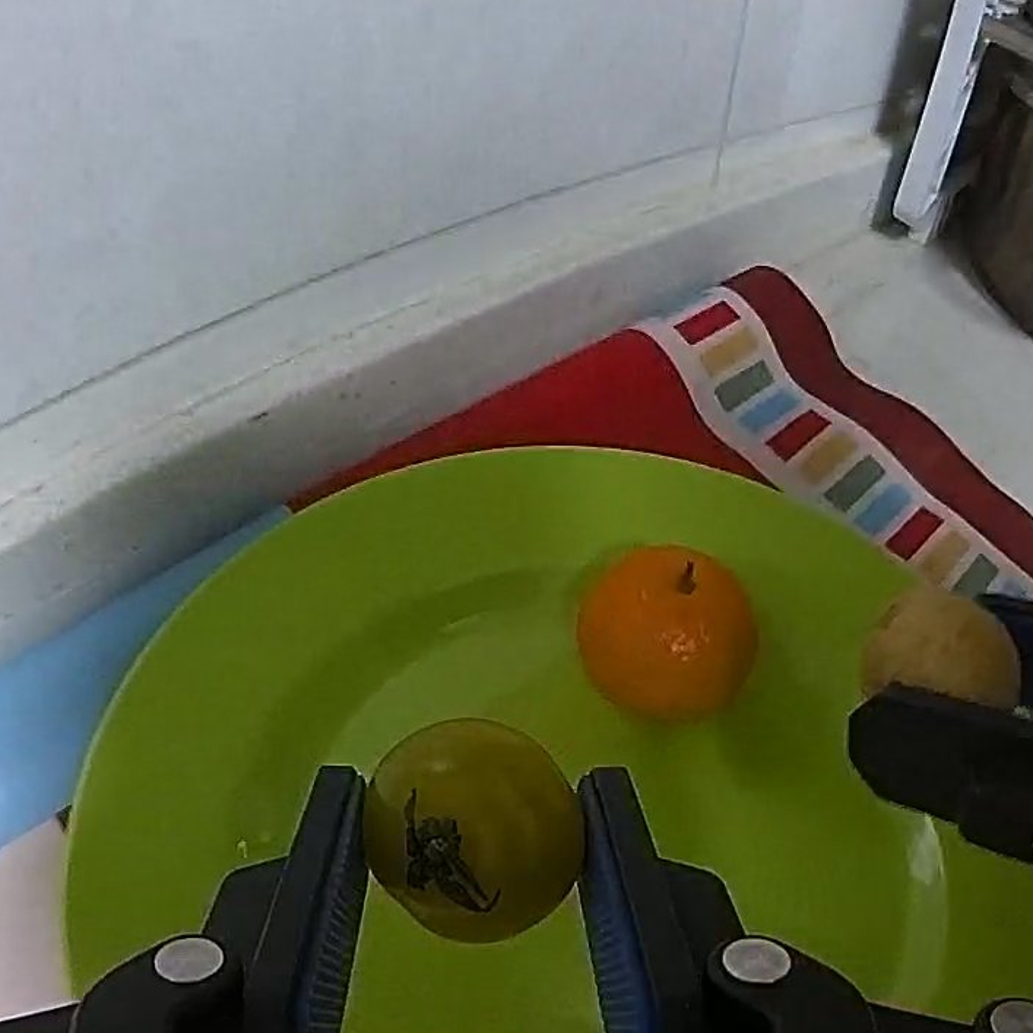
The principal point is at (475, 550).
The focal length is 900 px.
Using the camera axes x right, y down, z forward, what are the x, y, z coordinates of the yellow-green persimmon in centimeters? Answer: (0.0, 3.2, 10.6)
